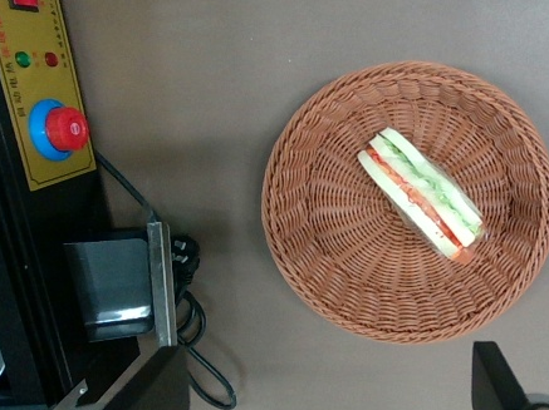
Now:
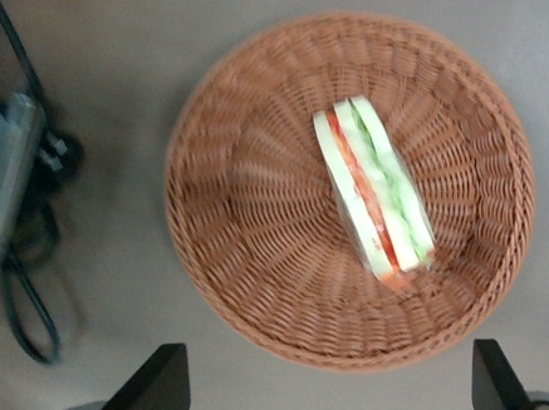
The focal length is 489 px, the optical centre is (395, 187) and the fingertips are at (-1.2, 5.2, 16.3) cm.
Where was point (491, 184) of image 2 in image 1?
[511, 155]
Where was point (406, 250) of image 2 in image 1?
[463, 231]
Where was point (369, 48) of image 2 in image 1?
[379, 88]
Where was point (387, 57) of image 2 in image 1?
[395, 90]
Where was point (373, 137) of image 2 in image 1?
[407, 155]
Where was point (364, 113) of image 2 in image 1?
[394, 139]
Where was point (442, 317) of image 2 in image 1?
[512, 271]
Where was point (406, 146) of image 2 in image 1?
[434, 150]
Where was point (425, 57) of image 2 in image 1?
[423, 81]
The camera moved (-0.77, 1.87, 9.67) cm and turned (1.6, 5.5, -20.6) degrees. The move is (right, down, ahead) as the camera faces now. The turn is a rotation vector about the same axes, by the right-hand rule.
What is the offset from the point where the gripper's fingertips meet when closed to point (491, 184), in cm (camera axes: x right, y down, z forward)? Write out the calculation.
In image 1: (511, 155)
Lens distortion: small
Corrected for the turn = (511, 155) rotated by (-1.6, -5.5, 20.6) degrees = (465, 203)
Parallax in x = 465 - 491 = -26 px
Pixels from centre = 465 - 395 = 70 px
Depth = (focal length * move right - pixels from centre * move ahead) / parallax = (489 * (-0.77) - 70 * 9.67) / (-26) = (-376.53 - 676.9) / (-26) = -1053.43 / (-26) = 40.5 cm
Right of the camera = (x - centre x) * depth / focal length = (491 - 395) * 40.5 / 489 = 8.0 cm
Down from the camera = (y - centre y) * depth / focal length = (184 - 187) * 40.5 / 489 = -0.2 cm
Offset = (right, down, depth) - fingertips = (8.0, -0.2, 40.5) - (-1.2, 5.2, 16.3) = (9.2, -5.4, 24.2) cm
Between the fingers? no
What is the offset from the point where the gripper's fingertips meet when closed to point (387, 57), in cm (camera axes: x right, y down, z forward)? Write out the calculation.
In image 1: (395, 90)
Lens distortion: small
Corrected for the turn = (395, 90) rotated by (-1.6, -5.5, 20.6) degrees = (381, 102)
Parallax in y = 102 - 57 = 45 px
Pixels from centre = 102 - 187 = -85 px
Depth = (focal length * move down - pixels from centre * move ahead) / parallax = (489 * 1.87 - (-85) * 9.67) / 45 = (914.43 - (-821.95)) / 45 = 1736.38 / 45 = 38.6 cm
Right of the camera = (x - centre x) * depth / focal length = (387 - 395) * 38.6 / 489 = -0.6 cm
Down from the camera = (y - centre y) * depth / focal length = (57 - 187) * 38.6 / 489 = -10.3 cm
Offset = (right, down, depth) - fingertips = (-0.6, -10.3, 38.6) - (-1.2, 5.2, 16.3) = (0.6, -15.5, 22.3) cm
Between the fingers? no
